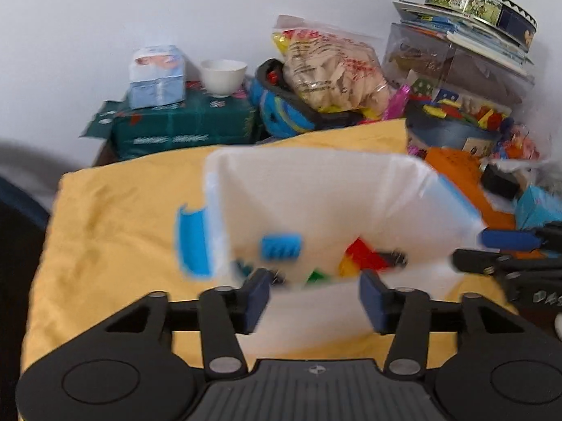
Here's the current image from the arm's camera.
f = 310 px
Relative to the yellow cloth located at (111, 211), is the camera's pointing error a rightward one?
yes
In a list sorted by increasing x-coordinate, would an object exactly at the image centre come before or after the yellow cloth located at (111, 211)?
after
